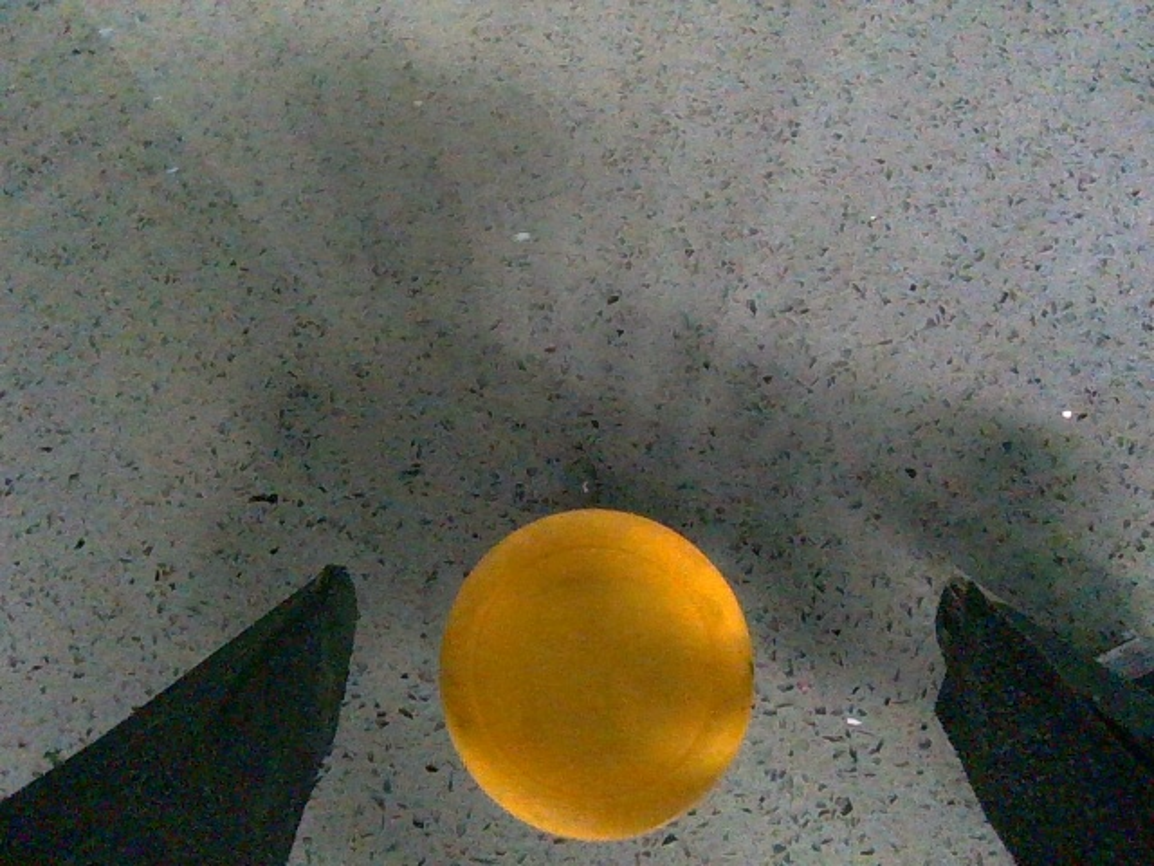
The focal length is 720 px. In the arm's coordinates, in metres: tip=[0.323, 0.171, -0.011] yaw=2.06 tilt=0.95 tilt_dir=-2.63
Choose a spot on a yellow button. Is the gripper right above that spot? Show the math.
Yellow button: at (597, 673)
Spot straight below the gripper: (639, 595)
Offset right in the image ~ -0.007 m
Offset up in the image ~ -0.012 m
Image right, in the arm's axes = (cos(yaw), sin(yaw)) = (cos(2.06), sin(2.06)) = (-0.470, 0.883)
Image up, in the arm's axes = (-sin(yaw), cos(yaw)) = (-0.883, -0.470)
Move = offset right * image right + offset up * image up = -0.007 * (-0.470, 0.883) + (-0.012) * (-0.883, -0.470) = (0.014, -0.001) m
Target = tip + move = (0.323, 0.171) + (0.014, -0.001) = (0.337, 0.170) m
Distance to move = sqrt(0.014**2 + (-0.001)**2) = 0.014 m
Lined up (within 0.02 m)? 0.014 < 0.02, so yes
